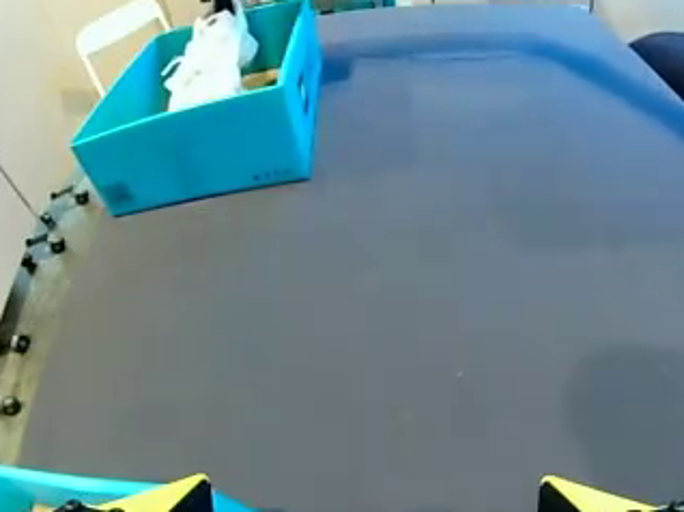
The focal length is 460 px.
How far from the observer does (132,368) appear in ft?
1.436

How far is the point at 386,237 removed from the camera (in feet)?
1.613

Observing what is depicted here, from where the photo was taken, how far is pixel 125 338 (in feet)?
1.527

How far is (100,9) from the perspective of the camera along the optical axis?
217.2 cm

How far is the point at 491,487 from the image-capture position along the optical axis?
0.305 metres

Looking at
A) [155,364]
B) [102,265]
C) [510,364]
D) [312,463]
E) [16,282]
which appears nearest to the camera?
[312,463]

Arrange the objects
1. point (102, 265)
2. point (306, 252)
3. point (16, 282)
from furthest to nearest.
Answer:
point (16, 282)
point (102, 265)
point (306, 252)

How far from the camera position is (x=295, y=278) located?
0.476 metres

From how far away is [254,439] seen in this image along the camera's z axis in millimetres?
366

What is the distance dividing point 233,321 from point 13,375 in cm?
163.8

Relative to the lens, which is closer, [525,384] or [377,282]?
[525,384]

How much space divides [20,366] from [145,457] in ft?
5.274

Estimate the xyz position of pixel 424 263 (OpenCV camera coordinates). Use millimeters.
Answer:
(84, 7, 460)

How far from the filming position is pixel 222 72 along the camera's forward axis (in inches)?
22.50

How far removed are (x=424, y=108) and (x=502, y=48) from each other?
0.924 ft

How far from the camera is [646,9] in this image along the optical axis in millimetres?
1676

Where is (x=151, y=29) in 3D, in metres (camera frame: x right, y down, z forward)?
(-1.220, -1.469, 2.469)

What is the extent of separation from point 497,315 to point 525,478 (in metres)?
0.156

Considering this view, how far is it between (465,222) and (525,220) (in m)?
0.069

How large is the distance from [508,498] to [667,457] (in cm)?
14.9

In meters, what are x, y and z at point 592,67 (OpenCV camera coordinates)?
(0.450, -0.365, 0.701)

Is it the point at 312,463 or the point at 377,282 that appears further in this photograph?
the point at 377,282

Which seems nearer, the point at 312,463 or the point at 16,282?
the point at 312,463
